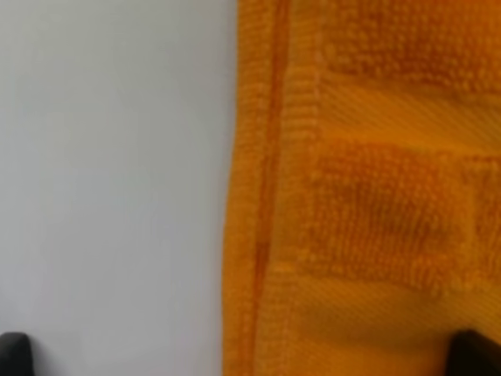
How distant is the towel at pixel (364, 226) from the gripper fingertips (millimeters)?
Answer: Around 41 millimeters.
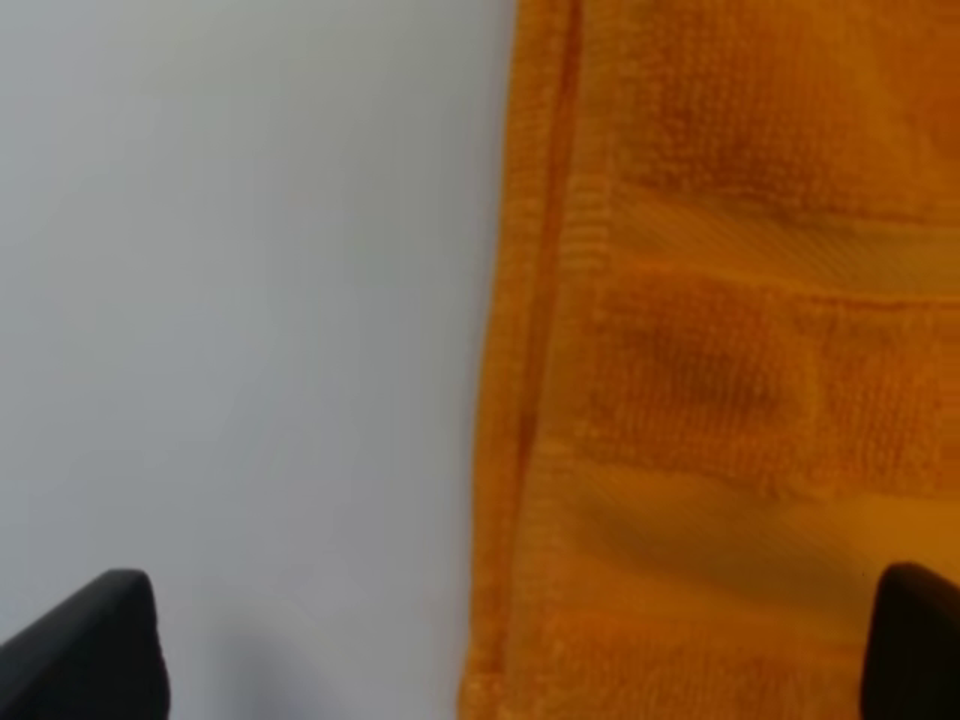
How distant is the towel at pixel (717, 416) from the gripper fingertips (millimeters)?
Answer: Around 40 millimeters.
